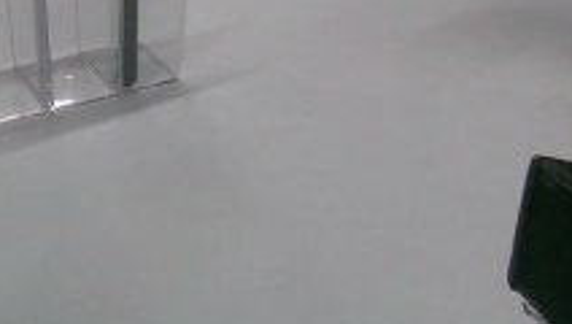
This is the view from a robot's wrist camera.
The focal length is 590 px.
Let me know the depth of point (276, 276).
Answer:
235mm
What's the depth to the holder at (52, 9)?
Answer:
264mm
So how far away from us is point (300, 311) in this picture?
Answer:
224mm
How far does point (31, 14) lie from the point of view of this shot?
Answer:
258mm
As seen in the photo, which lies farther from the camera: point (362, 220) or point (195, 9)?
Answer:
point (195, 9)
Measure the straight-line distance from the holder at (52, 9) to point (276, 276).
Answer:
162mm
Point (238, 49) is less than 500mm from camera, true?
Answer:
yep
